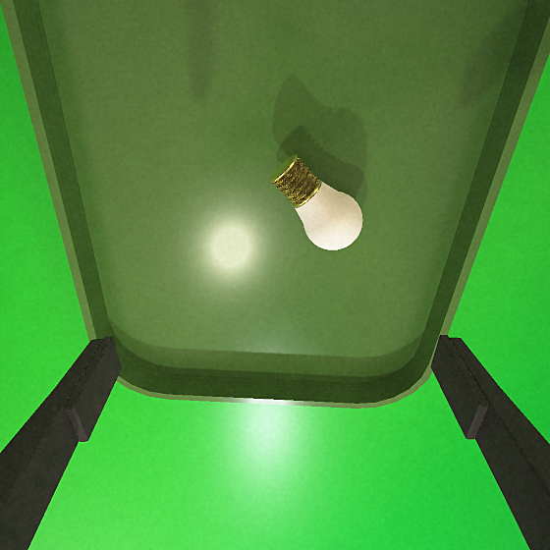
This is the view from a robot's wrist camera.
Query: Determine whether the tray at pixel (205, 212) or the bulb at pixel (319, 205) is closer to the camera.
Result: the bulb
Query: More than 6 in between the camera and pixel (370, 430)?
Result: yes
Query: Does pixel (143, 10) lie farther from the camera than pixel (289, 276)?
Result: no
